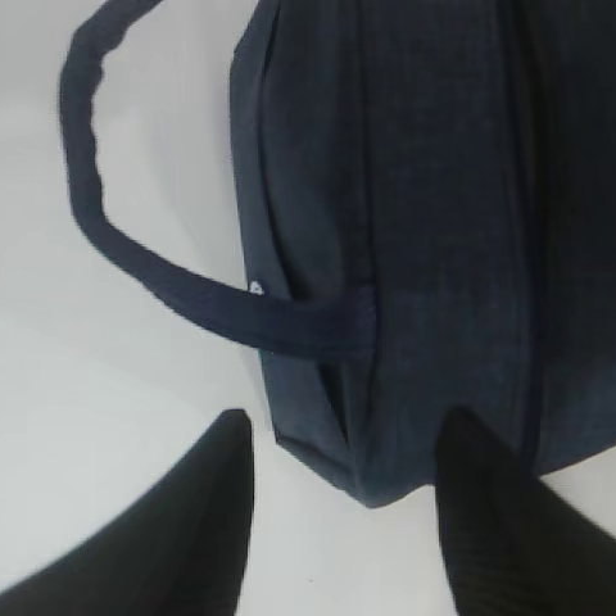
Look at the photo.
in-plane offset from the gripper axis to the bag @ (484, 225) - right 42 mm / up 22 mm
the bag @ (484, 225) along-axis offset from the gripper tips - 83 mm
